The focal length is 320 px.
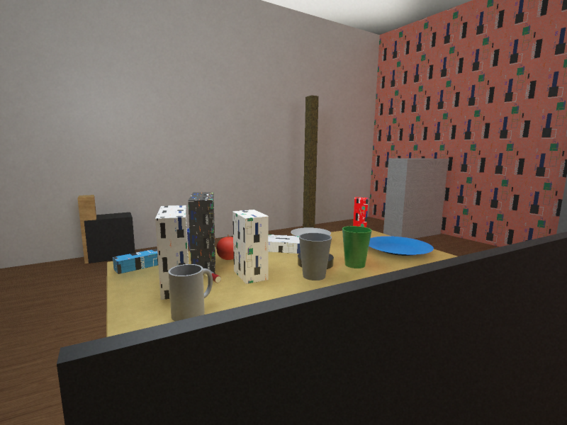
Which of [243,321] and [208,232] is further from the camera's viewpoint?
[208,232]

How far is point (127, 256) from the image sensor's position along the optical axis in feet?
3.010

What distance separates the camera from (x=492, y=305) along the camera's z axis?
0.459 meters

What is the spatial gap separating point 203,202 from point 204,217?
0.038m

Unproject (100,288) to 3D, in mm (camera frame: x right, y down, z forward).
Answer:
(-1260, 526, 2213)

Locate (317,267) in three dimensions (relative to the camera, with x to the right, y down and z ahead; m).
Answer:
(0.088, 0.144, 0.841)

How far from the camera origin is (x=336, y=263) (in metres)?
0.988

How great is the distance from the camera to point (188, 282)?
0.624 meters

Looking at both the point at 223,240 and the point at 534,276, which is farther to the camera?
the point at 223,240

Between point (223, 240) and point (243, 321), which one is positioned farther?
point (223, 240)

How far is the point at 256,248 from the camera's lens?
0.820m

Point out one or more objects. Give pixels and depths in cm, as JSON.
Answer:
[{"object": "plate", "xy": [400, 246], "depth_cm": 116.1}, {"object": "box", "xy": [135, 261], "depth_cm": 90.7}]

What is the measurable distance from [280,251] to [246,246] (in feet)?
0.957

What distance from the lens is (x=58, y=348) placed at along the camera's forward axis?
154.1 centimetres

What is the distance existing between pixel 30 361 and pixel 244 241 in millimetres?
1360

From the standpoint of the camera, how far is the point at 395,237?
1.228m

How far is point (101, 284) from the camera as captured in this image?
2.283 m

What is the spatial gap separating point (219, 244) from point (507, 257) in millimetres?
738
